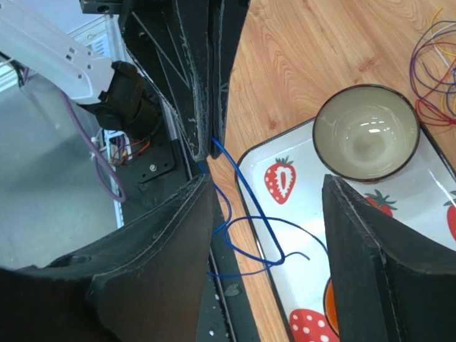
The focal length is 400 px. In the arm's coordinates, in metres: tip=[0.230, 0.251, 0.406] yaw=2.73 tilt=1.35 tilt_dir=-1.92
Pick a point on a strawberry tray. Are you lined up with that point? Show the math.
Strawberry tray: pixel (422, 195)
Going straight down, the gripper lands at: (355, 286)
Offset right in the picture ~ 0.093 m
Offset up in the picture ~ 0.105 m
Picture right, in the arm's axes = (cos(yaw), sin(yaw)) = (cos(2.73), sin(2.73)) = (-0.916, 0.400)
Picture up, in the arm's axes = (-sin(yaw), cos(yaw)) = (-0.400, -0.916)
Move = offset right * picture right + offset up * picture up = 0.093 * (-0.916, 0.400) + 0.105 * (-0.400, -0.916) = (-0.127, -0.059) m
Target = tip + move = (0.230, 0.251) + (-0.127, -0.059) = (0.103, 0.192) m
Distance to move = sqrt((-0.127)**2 + (-0.059)**2) = 0.140 m
Lined up (within 0.02 m)? 0.140 >= 0.02, so no
